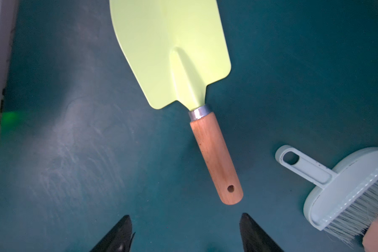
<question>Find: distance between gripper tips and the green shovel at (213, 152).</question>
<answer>Approximately 4.9 cm.</answer>
